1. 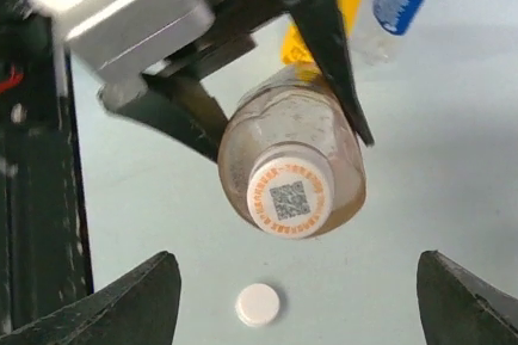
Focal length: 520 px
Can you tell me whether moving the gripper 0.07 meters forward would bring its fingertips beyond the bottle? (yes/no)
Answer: yes
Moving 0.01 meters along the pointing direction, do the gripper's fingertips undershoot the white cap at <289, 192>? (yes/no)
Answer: yes
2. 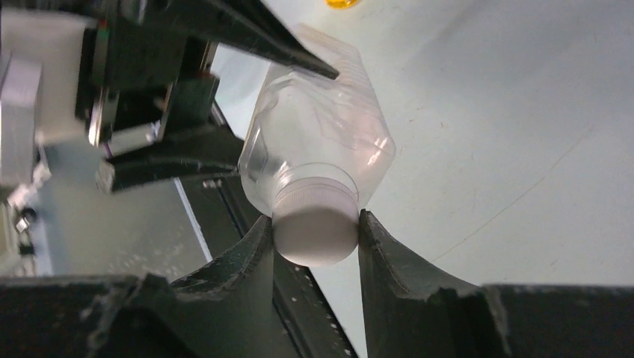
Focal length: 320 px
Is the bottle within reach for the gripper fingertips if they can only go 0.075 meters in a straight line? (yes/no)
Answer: yes
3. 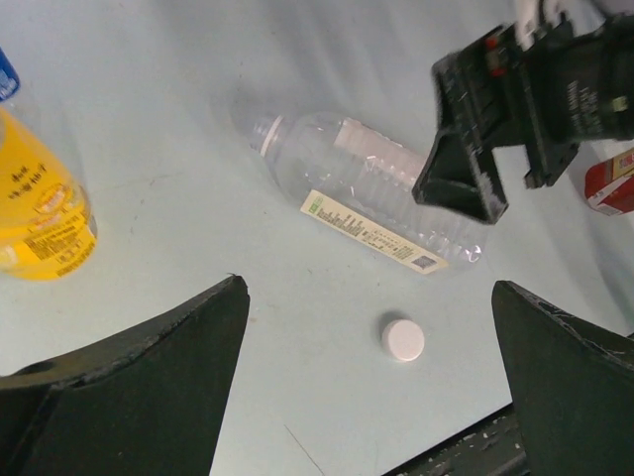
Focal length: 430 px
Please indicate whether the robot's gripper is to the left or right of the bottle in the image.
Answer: right
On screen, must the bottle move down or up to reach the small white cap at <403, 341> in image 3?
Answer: down
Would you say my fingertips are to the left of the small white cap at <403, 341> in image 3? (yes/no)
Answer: yes
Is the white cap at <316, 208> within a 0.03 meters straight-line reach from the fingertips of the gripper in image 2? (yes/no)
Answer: yes
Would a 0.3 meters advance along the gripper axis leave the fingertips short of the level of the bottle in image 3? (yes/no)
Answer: no
